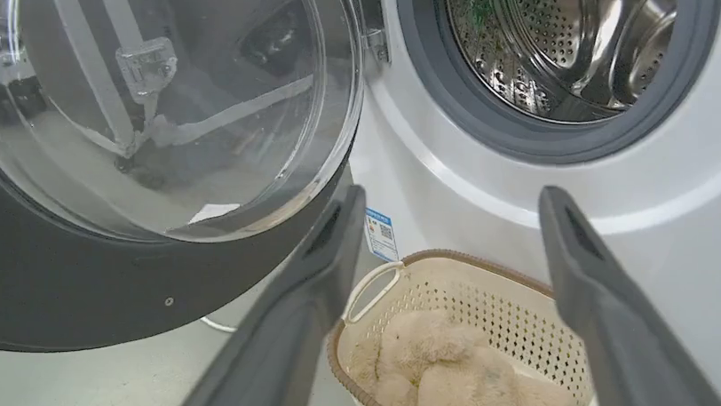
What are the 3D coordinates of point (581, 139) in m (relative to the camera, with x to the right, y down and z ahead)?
(0.226, -0.065, 0.416)

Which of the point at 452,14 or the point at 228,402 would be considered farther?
the point at 452,14

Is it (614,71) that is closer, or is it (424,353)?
(424,353)

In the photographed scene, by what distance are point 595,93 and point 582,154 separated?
15.66 inches

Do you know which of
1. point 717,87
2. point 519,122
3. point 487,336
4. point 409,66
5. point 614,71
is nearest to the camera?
point 717,87

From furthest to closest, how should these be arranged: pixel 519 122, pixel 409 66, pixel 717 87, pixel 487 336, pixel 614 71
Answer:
pixel 614 71 → pixel 487 336 → pixel 409 66 → pixel 519 122 → pixel 717 87

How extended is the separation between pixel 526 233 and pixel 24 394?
2.682 ft

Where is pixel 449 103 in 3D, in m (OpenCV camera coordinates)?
(0.109, -0.125, 0.526)

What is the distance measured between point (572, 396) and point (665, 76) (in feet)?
1.321

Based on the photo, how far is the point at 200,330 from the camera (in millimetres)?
815

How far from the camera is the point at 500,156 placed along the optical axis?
50.9 centimetres

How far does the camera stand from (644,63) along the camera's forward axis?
0.645m

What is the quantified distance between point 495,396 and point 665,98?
1.187 ft

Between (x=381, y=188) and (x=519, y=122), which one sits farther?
(x=381, y=188)

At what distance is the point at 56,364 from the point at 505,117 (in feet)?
2.726

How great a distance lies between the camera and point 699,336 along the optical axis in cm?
40.1

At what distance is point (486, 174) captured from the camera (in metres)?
0.537

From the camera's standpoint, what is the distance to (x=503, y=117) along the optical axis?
0.507 m

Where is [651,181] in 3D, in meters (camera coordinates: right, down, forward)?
(0.277, -0.019, 0.376)

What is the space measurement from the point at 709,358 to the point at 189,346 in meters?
0.753

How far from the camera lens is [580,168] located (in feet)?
1.410

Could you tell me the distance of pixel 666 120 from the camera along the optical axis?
344mm

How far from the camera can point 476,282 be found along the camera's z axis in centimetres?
60.1
